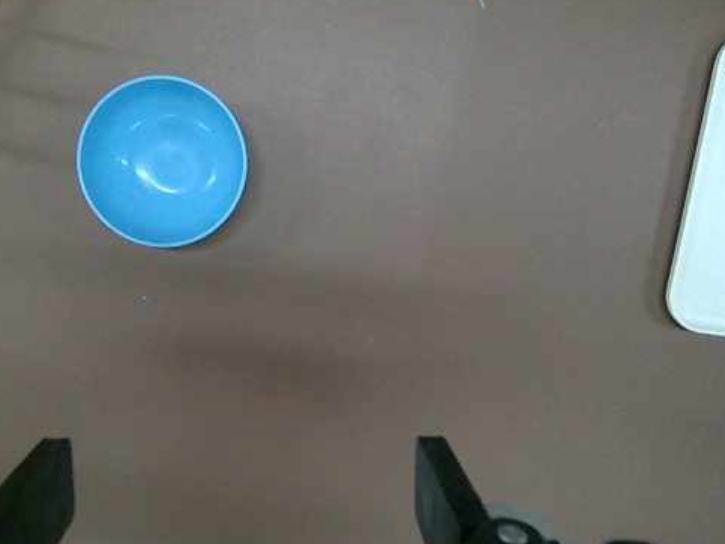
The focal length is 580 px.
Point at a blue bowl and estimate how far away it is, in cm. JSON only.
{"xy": [162, 154], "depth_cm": 49.8}
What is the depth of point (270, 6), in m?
0.50
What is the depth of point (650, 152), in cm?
50.5
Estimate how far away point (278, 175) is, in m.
0.51
